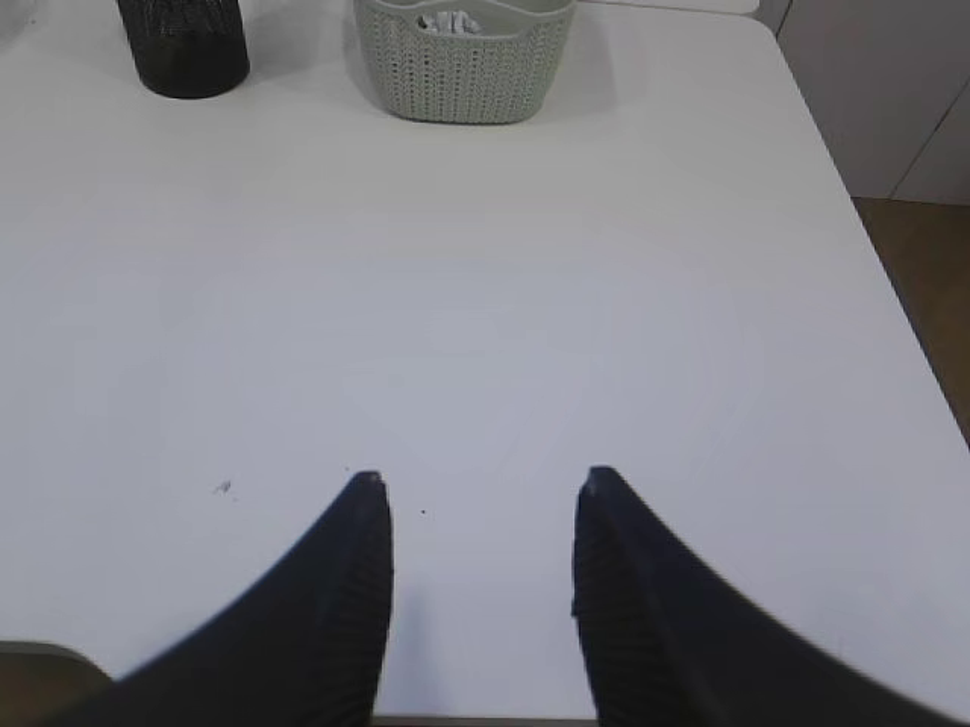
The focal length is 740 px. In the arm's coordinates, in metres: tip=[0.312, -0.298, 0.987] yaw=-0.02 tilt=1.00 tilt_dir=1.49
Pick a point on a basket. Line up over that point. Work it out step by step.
Basket: pixel (490, 74)
Going straight down, the gripper lands at: (419, 688)
Error right in the image ≈ 0.035 m
Error up in the image ≈ 0.379 m
Image right, in the arm's axes = (cos(yaw), sin(yaw)) = (cos(-0.02), sin(-0.02)) = (1.000, -0.020)
Image up, in the arm's axes = (-sin(yaw), cos(yaw)) = (0.020, 1.000)
Move = error right · image right + error up · image up = 0.035 · (1.000, -0.020) + 0.379 · (0.020, 1.000) = (0.043, 0.378) m
Goal = tip + move = (0.312, -0.298) + (0.043, 0.378) = (0.355, 0.080) m
Distance to move = √(0.043² + 0.378²) = 0.380 m
Lined up before moving (within 0.02 m)? 0.380 ≥ 0.02, so no
